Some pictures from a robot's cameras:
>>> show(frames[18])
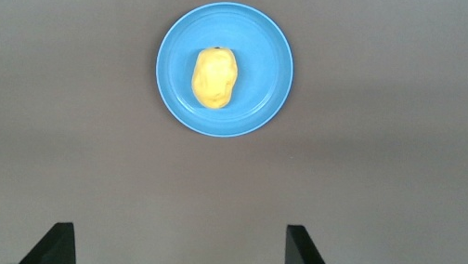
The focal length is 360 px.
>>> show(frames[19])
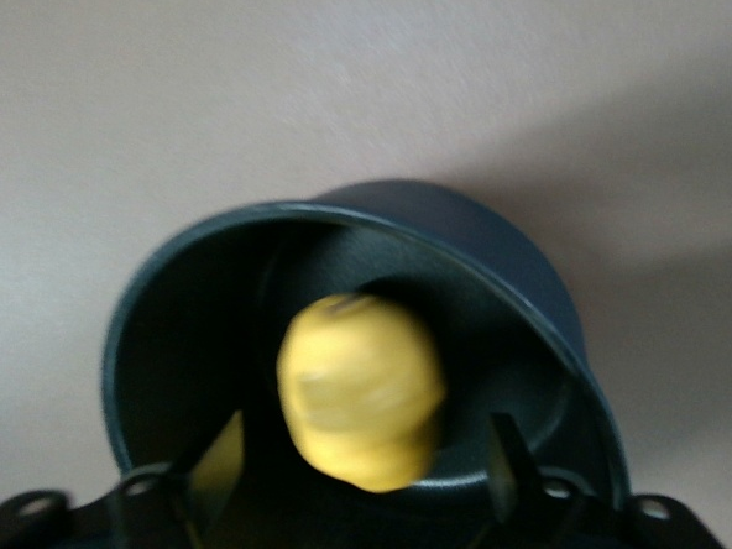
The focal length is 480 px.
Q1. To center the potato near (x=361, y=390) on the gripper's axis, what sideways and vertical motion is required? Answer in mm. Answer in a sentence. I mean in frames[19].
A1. Shift 2 millimeters to the left and 13 millimeters up.

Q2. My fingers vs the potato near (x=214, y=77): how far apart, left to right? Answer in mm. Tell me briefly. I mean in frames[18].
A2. 24 millimeters to the right, approximately.

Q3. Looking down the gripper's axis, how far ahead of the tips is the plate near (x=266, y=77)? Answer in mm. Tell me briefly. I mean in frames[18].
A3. Approx. 387 millimeters.

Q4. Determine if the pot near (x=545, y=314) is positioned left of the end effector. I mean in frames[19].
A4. No.

